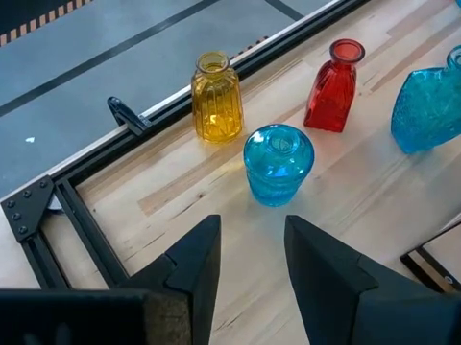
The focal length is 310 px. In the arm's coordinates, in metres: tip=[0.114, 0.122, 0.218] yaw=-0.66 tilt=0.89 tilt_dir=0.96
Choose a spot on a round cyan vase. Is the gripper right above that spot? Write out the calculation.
Round cyan vase: at (278, 164)
Going straight down, the gripper lands at: (254, 313)
Offset right in the image ≈ 0.026 m
Offset up in the image ≈ 0.119 m
Image right, in the arm's axes = (cos(yaw), sin(yaw)) = (cos(-0.66), sin(-0.66)) = (0.790, -0.613)
Image up, in the arm's axes = (-sin(yaw), cos(yaw)) = (0.613, 0.790)
Move = offset right · image right + offset up · image up = 0.026 · (0.790, -0.613) + 0.119 · (0.613, 0.790) = (0.093, 0.078) m
Goal = tip + move = (0.114, 0.122) + (0.093, 0.078) = (0.207, 0.200) m
Distance to move = √(0.093² + 0.078²) = 0.121 m
Lined up (within 0.02 m)? 0.121 ≥ 0.02, so no
